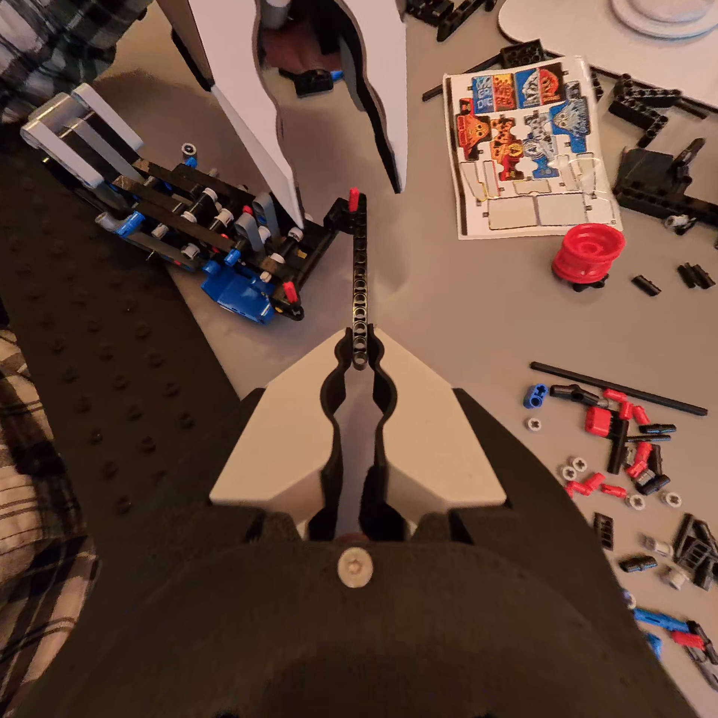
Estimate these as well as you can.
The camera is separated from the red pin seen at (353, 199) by 16 cm.
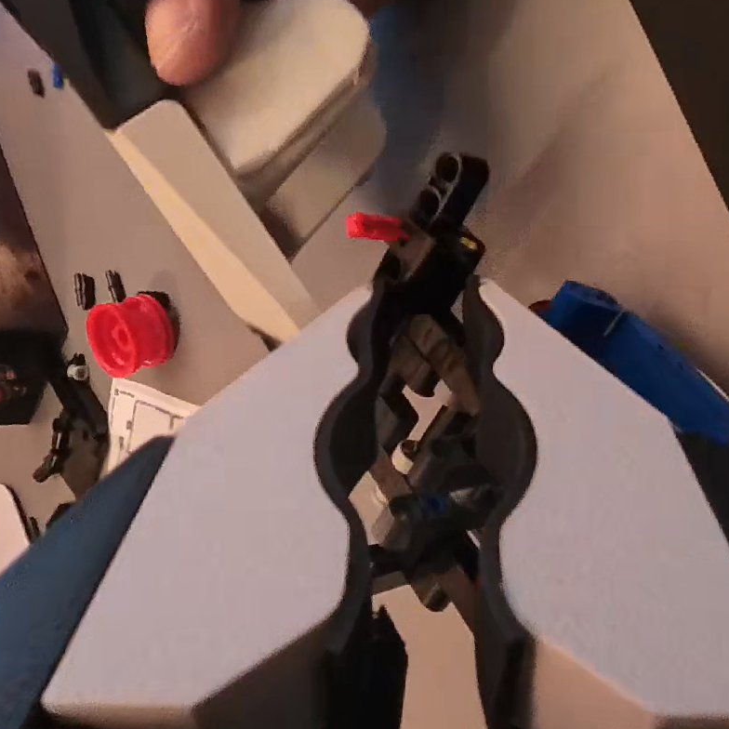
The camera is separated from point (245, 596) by 7 cm.
